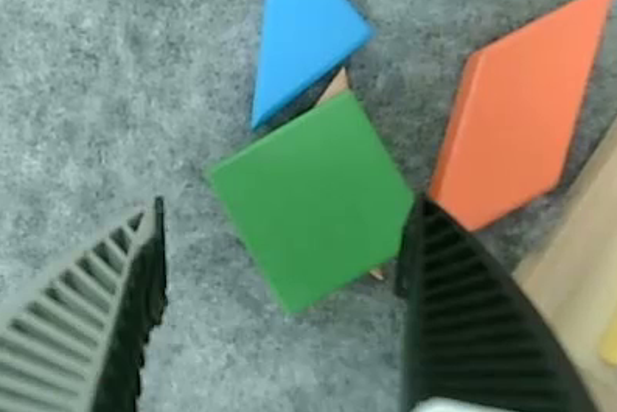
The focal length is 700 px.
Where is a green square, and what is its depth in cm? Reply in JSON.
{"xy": [314, 195], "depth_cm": 13.4}
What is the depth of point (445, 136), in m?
0.149
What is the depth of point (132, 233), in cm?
11.4
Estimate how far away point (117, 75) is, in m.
0.147
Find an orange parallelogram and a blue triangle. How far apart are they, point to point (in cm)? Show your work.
Orange parallelogram: at (518, 109), depth ≈ 14.3 cm
Blue triangle: at (299, 24), depth ≈ 14.0 cm
Difference across the image ≈ 4.8 cm
Depth difference = 14.3 − 14.0 = 0.3 cm
Straight-line distance = √(difference across the image² + depth difference²) = √(4.8² + 0.3²) = 4.8 cm
